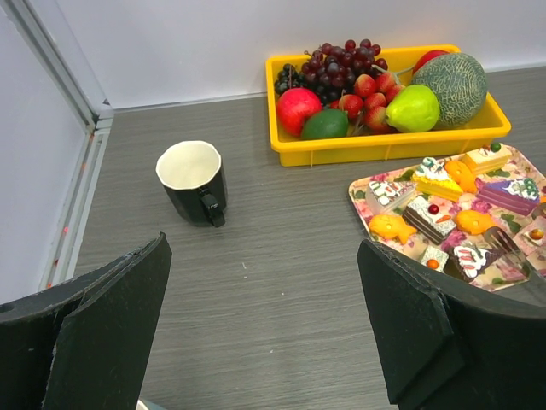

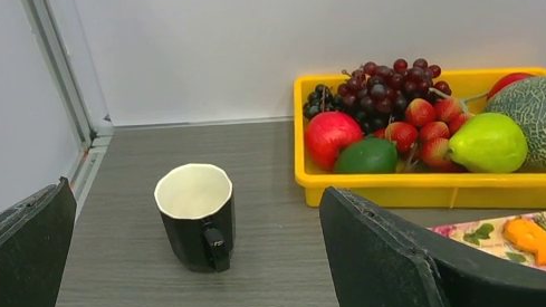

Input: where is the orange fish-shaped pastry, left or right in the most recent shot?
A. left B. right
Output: B.
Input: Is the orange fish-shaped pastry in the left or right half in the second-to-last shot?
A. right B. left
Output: A.
